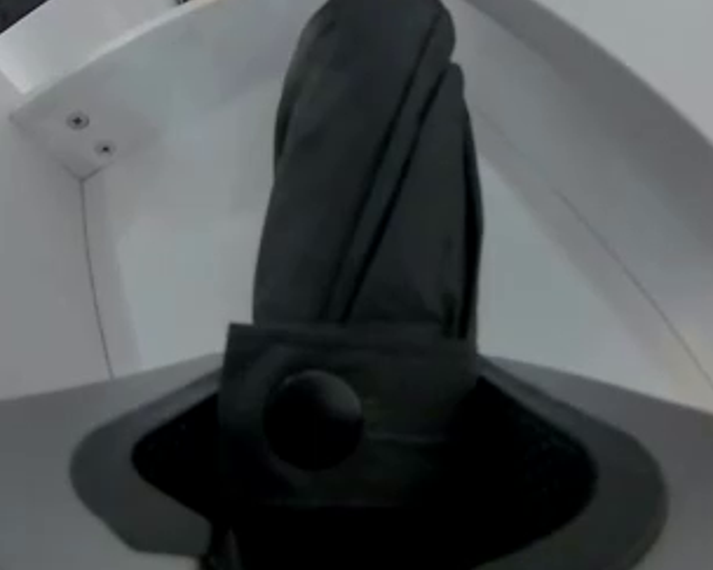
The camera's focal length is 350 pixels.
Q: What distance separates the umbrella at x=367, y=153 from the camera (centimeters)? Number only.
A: 9.6
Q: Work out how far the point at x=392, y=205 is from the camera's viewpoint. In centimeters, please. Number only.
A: 9.8
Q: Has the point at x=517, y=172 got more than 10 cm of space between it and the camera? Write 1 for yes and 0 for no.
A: 1
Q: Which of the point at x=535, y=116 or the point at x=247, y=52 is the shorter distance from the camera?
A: point at x=535, y=116
